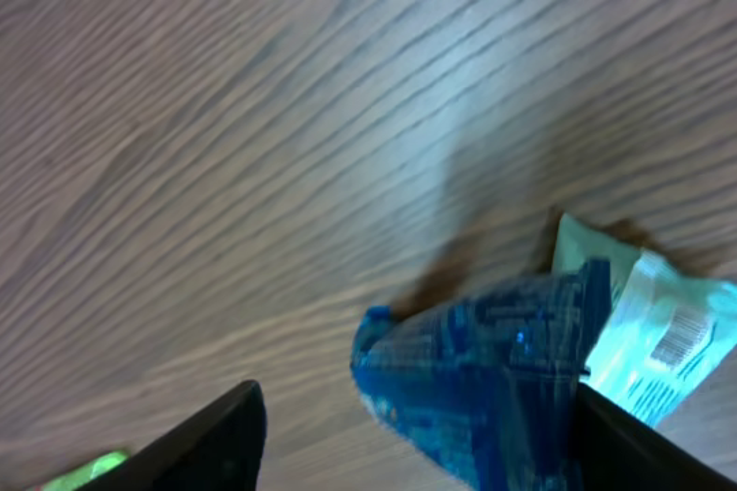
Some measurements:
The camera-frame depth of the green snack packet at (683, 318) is eighteen centimetres.
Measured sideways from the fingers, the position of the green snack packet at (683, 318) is eleven centimetres right.
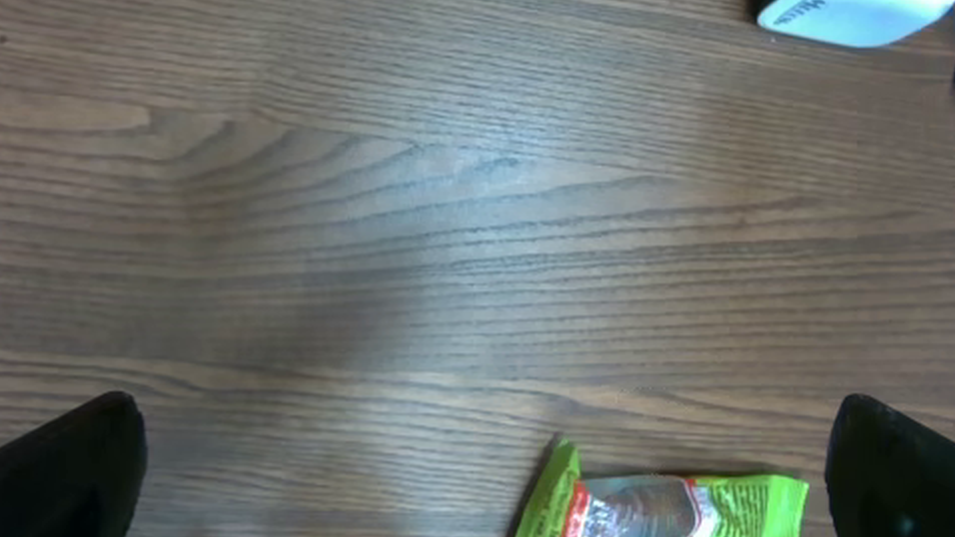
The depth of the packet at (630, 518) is thirty-six centimetres.
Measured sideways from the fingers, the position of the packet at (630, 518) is nine centimetres right.
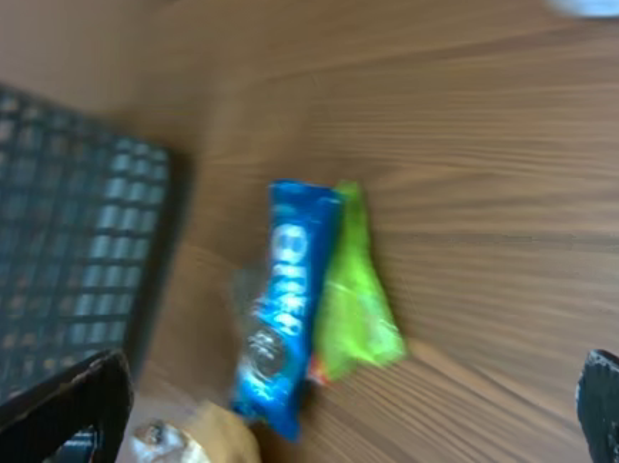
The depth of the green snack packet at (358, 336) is thirty-three centimetres.
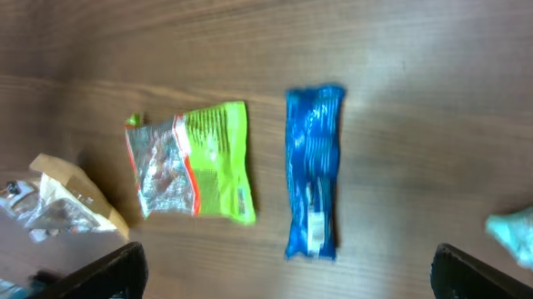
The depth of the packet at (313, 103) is twenty-nine centimetres.
